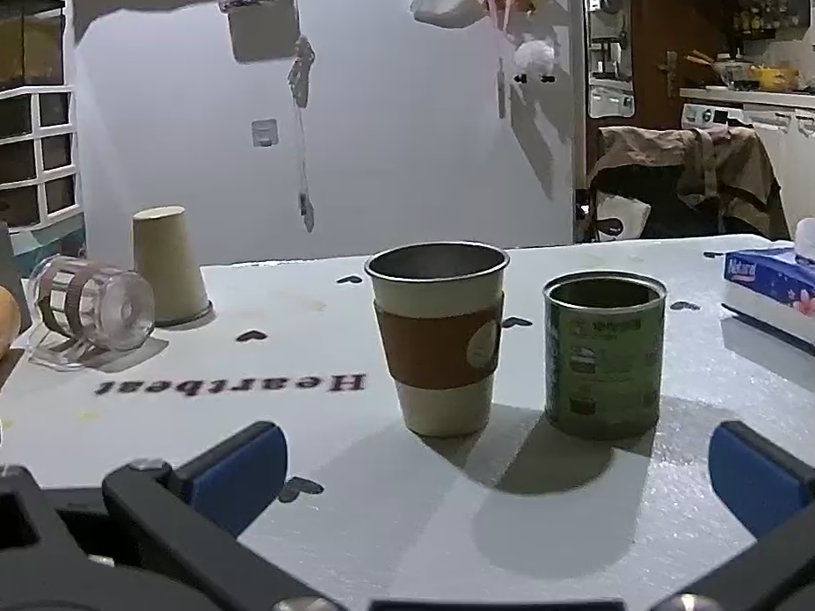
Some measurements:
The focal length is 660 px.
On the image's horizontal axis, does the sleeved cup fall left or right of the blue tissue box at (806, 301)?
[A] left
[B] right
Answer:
A
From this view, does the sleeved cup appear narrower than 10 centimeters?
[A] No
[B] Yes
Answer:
B
